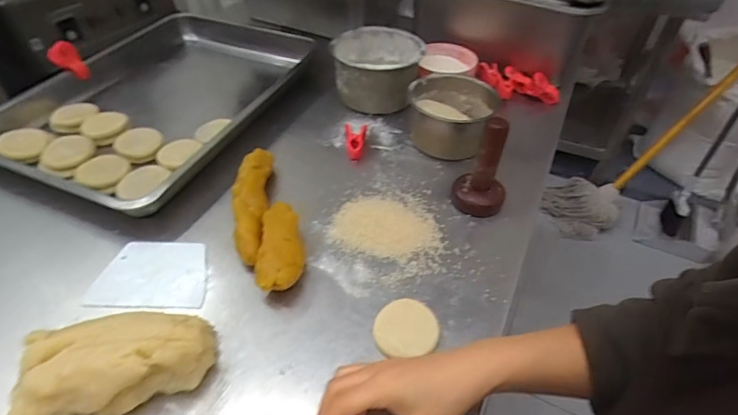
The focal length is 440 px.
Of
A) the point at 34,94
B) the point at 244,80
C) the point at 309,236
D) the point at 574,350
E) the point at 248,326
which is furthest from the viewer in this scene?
the point at 244,80

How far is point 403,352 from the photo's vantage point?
427 mm

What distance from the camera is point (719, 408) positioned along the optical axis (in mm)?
214

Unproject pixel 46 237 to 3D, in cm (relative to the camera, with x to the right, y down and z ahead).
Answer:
(-39.0, 3.6, 53.7)

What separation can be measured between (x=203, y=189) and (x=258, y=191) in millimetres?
92

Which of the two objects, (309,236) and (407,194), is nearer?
(309,236)

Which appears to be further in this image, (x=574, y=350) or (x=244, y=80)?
(x=244, y=80)

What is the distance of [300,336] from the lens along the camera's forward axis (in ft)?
1.48

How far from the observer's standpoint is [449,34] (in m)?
0.90

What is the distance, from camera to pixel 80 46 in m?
1.47

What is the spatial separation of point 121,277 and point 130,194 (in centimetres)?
12.5

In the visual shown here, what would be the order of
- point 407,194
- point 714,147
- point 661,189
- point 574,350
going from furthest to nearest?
1. point 661,189
2. point 714,147
3. point 407,194
4. point 574,350

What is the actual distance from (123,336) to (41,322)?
12.7 centimetres

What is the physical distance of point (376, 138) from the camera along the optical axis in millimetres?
687

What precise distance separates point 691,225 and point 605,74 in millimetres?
830

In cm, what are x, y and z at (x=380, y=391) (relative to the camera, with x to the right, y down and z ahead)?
(0.9, 14.3, 34.6)

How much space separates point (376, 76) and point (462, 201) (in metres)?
0.25

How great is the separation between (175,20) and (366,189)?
59.2 centimetres

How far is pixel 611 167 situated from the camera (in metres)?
1.73

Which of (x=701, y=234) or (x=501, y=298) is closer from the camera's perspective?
(x=501, y=298)

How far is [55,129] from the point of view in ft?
2.20

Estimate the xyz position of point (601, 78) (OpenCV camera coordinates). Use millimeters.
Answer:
(1084, -603, 2067)

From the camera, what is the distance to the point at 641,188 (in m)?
1.72
